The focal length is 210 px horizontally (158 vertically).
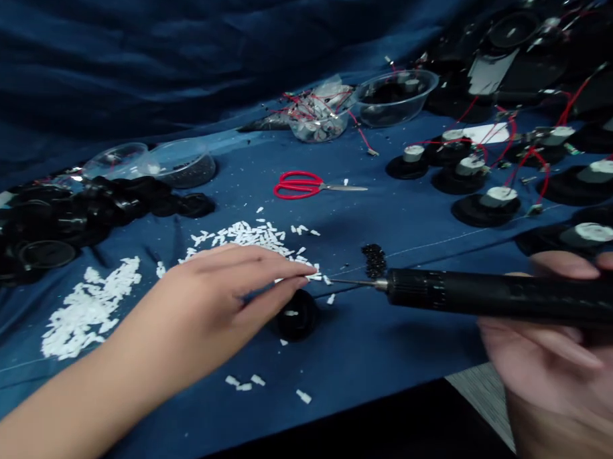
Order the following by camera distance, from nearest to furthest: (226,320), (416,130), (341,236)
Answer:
1. (226,320)
2. (341,236)
3. (416,130)

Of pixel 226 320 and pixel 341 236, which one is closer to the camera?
pixel 226 320

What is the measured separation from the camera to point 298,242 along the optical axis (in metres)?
0.283

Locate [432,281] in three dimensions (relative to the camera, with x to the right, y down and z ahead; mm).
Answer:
(80, 45, 142)

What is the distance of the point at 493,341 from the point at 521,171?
279 mm

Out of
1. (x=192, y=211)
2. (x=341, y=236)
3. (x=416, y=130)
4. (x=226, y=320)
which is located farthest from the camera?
(x=416, y=130)

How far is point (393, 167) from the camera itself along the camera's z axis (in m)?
0.337

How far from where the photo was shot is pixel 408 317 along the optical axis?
8.32 inches

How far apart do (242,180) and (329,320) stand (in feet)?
1.075

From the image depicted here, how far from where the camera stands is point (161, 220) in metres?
0.347

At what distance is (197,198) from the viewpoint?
1.128 feet

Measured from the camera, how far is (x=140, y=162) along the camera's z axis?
1.515ft

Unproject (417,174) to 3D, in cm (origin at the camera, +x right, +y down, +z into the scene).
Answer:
(16.7, -11.1, 33.2)

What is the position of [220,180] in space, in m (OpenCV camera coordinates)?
(-0.165, -0.124, 0.391)

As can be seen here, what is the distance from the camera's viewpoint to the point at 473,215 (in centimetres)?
26.4

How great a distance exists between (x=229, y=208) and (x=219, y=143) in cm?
27.1

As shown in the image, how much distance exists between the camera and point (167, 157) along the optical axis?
1.532 ft

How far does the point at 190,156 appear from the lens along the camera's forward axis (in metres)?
0.462

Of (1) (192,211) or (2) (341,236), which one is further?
(1) (192,211)

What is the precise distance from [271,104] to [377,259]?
462mm

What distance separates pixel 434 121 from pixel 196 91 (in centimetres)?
43.2

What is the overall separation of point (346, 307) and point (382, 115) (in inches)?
17.11
